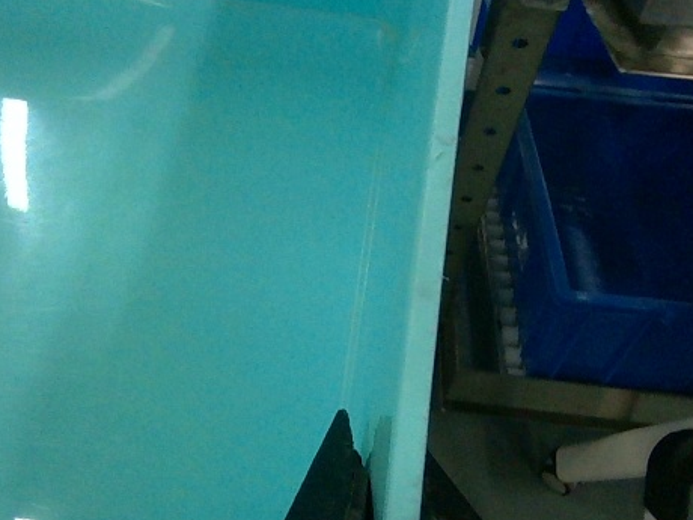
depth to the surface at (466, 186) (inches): 29.0
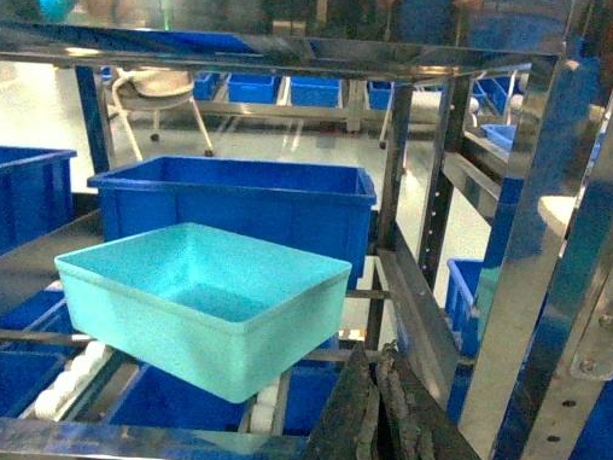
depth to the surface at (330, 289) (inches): 25.9
